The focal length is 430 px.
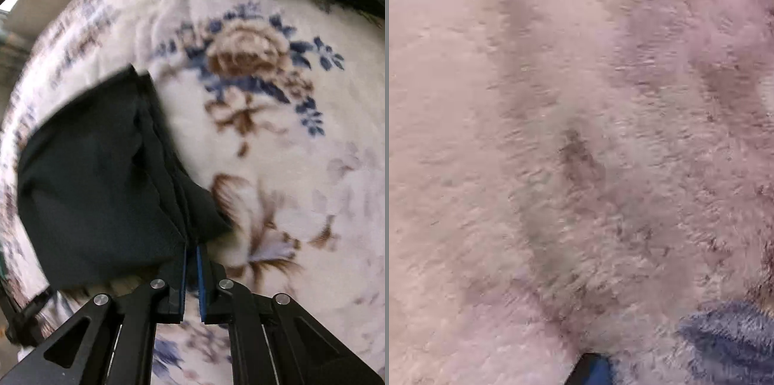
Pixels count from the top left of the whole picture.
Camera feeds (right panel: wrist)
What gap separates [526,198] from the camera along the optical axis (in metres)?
0.114

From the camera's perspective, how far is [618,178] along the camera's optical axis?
10.9 centimetres

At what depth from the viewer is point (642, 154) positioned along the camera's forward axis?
0.107m

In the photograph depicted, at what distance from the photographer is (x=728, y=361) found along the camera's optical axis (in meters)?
0.100

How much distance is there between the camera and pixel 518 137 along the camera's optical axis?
11.6 cm

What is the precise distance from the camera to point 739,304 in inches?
4.04

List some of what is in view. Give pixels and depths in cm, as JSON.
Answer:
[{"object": "cream floral plush blanket", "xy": [512, 135], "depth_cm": 11.6}]

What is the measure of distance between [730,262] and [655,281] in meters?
0.020

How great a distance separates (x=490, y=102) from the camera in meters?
0.118

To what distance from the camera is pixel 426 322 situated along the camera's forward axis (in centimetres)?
11.2

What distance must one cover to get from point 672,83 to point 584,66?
0.025 meters

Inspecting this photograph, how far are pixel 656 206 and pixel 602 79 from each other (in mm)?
37

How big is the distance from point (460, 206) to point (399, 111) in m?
0.036

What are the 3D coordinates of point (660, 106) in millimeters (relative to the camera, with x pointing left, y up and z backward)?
(-19, 22, -108)

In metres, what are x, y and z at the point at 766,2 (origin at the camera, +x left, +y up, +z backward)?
(-0.051, 0.059, -0.112)
